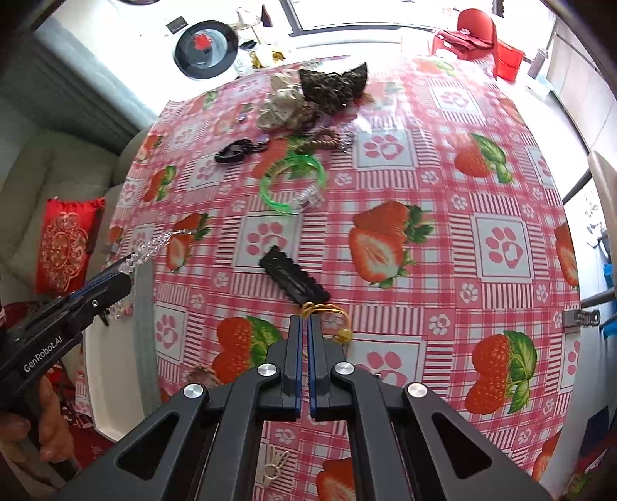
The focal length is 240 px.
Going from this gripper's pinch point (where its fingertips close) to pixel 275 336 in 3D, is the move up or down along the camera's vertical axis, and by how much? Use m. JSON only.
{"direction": "down", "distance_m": 0.035}

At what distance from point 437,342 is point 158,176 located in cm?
51.0

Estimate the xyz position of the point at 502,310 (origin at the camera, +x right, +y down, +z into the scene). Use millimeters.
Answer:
(186, 44, 159)

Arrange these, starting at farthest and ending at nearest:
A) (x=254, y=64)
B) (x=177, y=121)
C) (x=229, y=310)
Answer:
1. (x=254, y=64)
2. (x=177, y=121)
3. (x=229, y=310)

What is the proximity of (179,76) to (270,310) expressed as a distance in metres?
1.632

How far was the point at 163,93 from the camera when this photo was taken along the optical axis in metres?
0.792

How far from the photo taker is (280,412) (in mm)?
66

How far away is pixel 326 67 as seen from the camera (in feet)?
1.128

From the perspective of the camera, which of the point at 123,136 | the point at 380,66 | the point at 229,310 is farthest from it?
the point at 123,136

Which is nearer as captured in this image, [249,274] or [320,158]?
[249,274]

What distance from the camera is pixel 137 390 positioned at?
0.248 metres

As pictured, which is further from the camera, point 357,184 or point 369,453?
point 357,184

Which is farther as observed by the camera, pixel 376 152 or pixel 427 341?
pixel 376 152

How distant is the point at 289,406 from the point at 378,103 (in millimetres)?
365

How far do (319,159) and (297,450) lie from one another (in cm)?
32.3

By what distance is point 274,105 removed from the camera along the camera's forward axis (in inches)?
11.20

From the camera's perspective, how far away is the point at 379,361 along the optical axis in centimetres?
18.4

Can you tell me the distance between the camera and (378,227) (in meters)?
0.222

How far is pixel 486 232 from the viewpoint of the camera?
0.184m

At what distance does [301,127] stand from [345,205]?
0.150m

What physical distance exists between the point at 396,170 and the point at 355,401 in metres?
0.241

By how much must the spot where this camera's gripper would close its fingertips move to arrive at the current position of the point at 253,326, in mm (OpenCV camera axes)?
(-51, 28, 101)

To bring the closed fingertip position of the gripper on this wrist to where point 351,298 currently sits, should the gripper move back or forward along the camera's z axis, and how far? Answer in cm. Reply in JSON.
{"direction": "forward", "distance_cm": 8.1}

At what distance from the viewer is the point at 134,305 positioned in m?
0.251

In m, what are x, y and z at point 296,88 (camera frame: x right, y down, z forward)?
(-0.009, -0.254, 0.278)

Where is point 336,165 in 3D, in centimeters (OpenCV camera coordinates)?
(4.1, -11.5, 26.1)

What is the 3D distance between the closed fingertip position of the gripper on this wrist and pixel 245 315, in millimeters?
124
